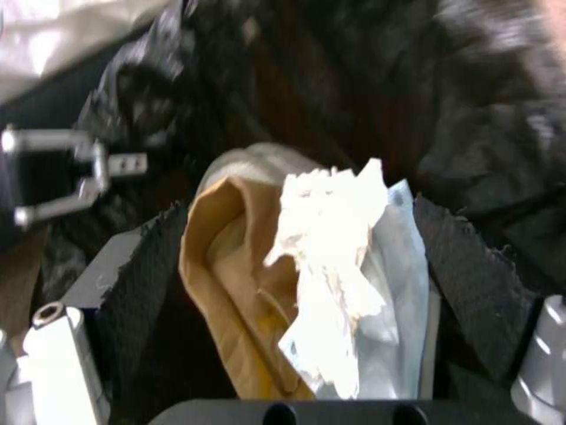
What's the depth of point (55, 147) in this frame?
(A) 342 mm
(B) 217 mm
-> B
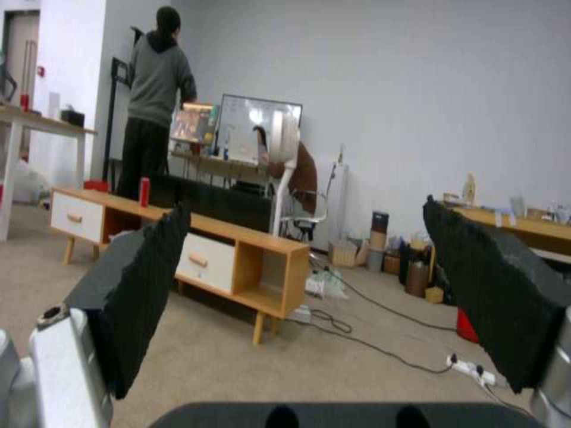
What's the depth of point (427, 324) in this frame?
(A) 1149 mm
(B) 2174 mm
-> B
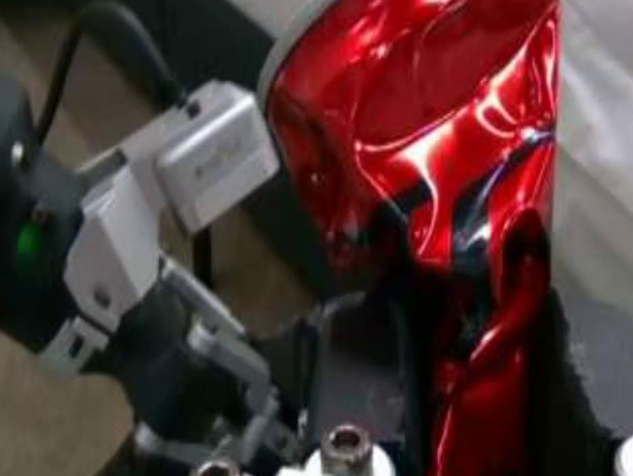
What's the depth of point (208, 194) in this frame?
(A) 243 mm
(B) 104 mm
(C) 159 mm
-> A
